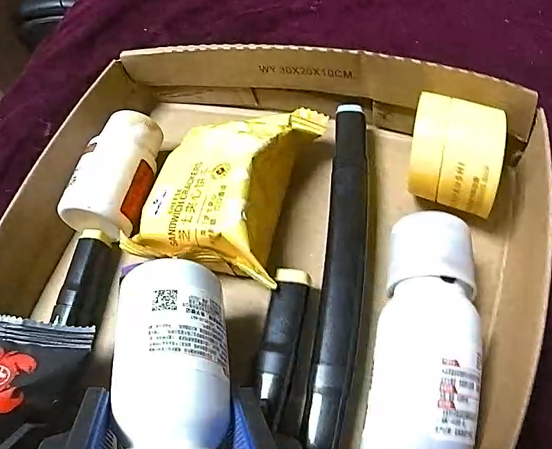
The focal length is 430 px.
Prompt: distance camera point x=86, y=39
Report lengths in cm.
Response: 28.3 cm

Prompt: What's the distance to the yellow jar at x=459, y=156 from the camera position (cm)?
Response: 13.0 cm

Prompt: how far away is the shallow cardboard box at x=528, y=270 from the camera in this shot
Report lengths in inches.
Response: 4.7 in

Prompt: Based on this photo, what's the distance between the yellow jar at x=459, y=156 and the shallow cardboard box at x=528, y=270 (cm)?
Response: 4.2 cm

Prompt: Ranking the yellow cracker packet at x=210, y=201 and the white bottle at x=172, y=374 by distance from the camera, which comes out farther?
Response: The yellow cracker packet

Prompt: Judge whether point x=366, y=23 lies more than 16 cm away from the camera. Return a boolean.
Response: True

